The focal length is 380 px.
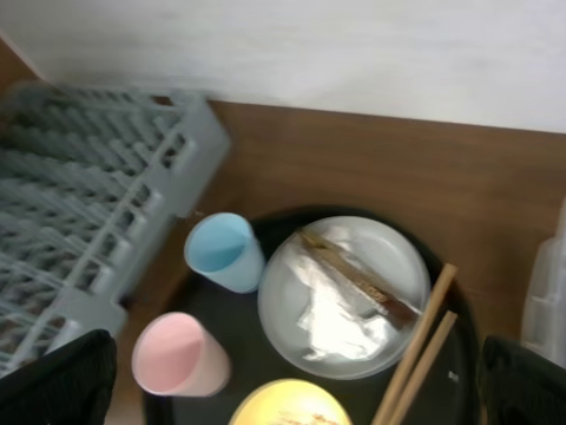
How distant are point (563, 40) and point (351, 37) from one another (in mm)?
233

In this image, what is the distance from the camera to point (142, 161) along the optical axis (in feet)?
2.11

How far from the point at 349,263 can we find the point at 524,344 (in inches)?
7.33

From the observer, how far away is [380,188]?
0.51 metres

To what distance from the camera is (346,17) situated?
0.47 metres

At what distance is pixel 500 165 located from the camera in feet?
1.55

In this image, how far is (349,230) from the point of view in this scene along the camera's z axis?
0.47 m

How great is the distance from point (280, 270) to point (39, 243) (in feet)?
1.36

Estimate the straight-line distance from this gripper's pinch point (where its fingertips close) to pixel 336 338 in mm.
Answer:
329

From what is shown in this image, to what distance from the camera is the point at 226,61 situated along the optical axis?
632 millimetres

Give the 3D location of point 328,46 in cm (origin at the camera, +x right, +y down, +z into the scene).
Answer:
(6.2, -22.7, 52.0)

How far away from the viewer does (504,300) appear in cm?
38.6

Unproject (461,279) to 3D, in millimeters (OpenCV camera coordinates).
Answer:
(196, 73, 412)

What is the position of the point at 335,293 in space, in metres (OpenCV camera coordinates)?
(0.056, 0.086, 0.406)

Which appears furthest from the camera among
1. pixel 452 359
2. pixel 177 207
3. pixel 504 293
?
pixel 177 207

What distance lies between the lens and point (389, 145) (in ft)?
1.79

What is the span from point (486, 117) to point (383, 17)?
0.633 ft

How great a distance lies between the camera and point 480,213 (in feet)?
1.47

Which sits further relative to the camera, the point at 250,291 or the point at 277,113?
the point at 277,113

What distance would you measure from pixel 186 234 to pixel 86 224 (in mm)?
181

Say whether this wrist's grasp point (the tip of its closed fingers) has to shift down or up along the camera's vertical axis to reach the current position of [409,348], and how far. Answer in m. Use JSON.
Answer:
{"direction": "down", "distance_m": 0.099}

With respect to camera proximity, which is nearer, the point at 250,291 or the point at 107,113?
the point at 250,291

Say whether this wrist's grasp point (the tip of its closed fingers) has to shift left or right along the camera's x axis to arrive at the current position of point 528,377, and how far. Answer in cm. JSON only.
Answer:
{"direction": "right", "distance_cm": 4.5}

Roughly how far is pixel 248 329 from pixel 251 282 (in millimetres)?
55

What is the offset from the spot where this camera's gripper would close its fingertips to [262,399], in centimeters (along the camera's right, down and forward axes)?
(-2.2, 14.2, 26.8)

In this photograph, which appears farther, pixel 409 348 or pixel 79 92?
pixel 79 92

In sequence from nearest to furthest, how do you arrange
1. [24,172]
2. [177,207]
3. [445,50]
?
[445,50], [177,207], [24,172]
